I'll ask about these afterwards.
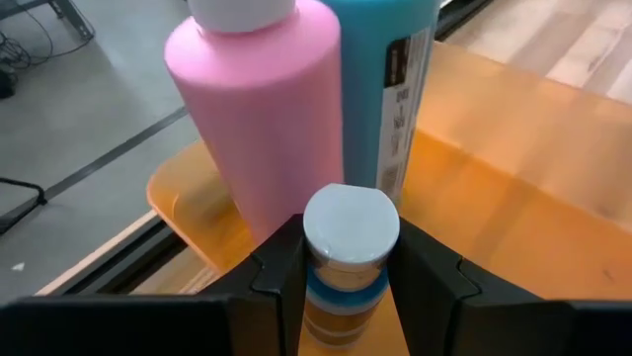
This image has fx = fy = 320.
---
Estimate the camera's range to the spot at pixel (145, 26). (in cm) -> 228.0 cm
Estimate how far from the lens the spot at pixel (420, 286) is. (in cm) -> 7.4 cm
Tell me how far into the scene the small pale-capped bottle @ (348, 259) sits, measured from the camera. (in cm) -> 8.1 cm
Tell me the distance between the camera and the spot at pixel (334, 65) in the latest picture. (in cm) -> 8.6 cm
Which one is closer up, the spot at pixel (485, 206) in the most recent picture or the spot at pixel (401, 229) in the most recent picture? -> the spot at pixel (401, 229) in the most recent picture
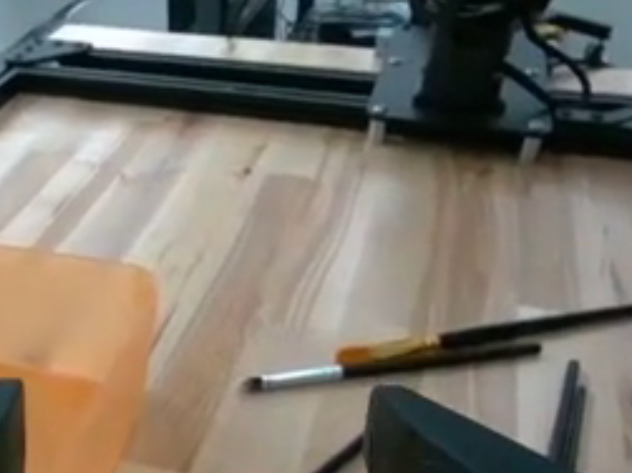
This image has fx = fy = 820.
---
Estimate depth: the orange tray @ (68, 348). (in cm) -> 38.9 cm
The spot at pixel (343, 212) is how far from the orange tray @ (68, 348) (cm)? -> 22.4 cm
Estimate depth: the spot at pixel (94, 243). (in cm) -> 49.8 cm
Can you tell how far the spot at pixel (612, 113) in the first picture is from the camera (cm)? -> 16.2 cm
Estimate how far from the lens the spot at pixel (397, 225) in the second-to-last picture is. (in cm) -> 8.6 cm
